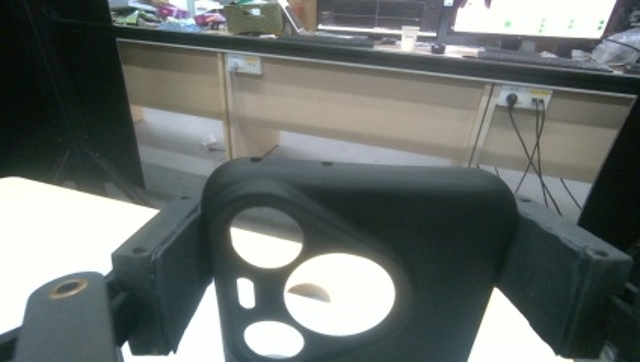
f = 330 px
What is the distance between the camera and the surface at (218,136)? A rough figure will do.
It's about 2.31 meters away.

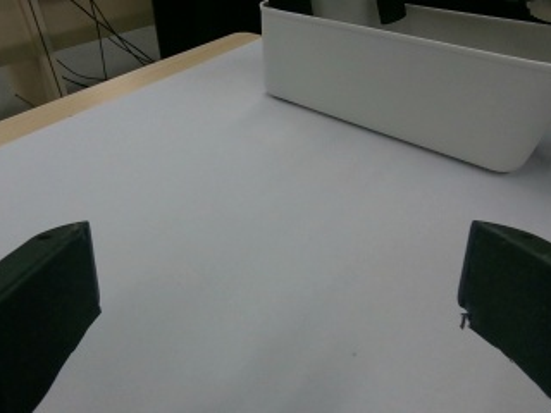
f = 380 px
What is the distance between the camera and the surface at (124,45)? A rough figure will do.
It's about 1.59 meters away.

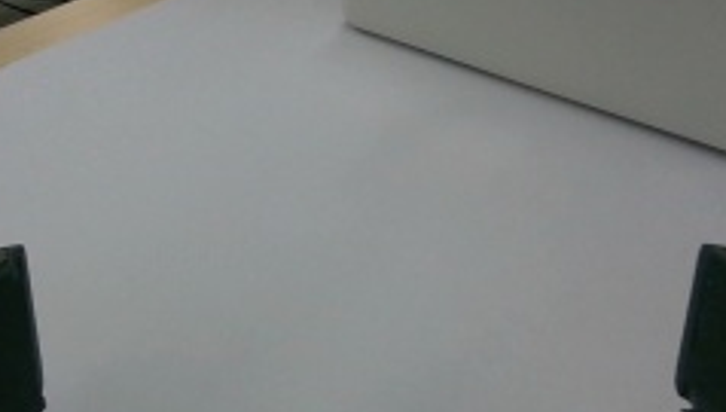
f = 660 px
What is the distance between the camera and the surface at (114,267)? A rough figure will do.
It's about 0.26 meters away.

